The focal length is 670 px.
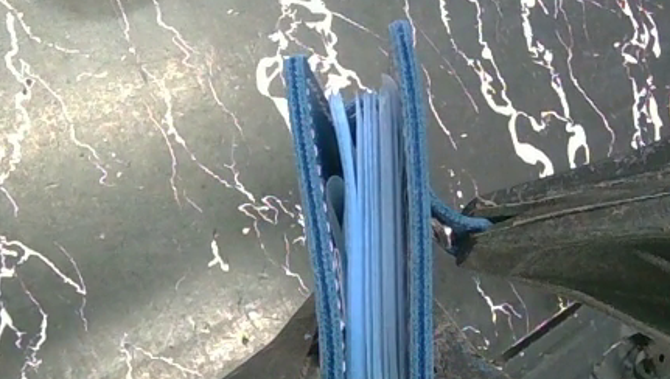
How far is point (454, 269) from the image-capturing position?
399 millimetres

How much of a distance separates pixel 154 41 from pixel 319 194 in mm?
257

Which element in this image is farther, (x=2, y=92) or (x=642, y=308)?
(x=2, y=92)

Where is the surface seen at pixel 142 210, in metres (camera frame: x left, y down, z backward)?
(0.090, 0.010, -0.323)

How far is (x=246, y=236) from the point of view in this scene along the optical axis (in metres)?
0.34

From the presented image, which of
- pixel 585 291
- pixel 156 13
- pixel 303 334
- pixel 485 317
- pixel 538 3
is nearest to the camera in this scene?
pixel 303 334

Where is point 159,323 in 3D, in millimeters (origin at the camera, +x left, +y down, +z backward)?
(82, 64, -321)

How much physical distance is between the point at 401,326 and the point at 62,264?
0.25 meters

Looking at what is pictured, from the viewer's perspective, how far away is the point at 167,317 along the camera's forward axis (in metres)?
0.32

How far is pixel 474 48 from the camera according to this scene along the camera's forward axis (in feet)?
1.38

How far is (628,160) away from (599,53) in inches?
14.83

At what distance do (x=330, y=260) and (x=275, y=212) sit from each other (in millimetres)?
255

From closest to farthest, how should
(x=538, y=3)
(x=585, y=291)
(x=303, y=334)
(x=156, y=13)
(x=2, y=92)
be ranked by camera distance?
(x=303, y=334) < (x=585, y=291) < (x=2, y=92) < (x=156, y=13) < (x=538, y=3)

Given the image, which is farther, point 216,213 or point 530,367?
point 530,367

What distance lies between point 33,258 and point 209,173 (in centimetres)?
8.7

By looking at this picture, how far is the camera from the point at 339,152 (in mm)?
108

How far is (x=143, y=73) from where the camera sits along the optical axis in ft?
1.08

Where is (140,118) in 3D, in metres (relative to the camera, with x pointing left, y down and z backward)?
(0.091, -0.033, -0.327)

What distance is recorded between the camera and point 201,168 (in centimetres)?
33.7

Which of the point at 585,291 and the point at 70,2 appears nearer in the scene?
the point at 585,291

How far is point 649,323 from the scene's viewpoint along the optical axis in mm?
148

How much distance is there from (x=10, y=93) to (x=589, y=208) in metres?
0.26

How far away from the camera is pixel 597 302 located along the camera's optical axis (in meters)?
0.15
